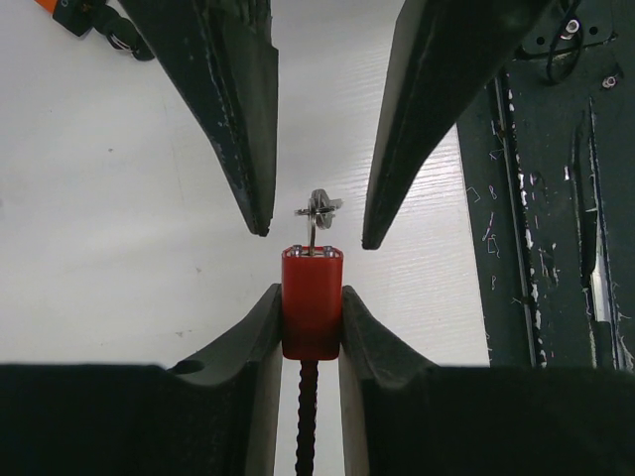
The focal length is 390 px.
Which sits further from the lens, the red lock @ (312, 317) or the spot at (197, 403)?
Answer: red lock @ (312, 317)
From the camera, how far is the key @ (319, 206)? (in cm) Digits only.
Answer: 12.5
From the viewpoint of this shot, is the spot at (368, 229) under 20 cm away? True or false?
Answer: True.
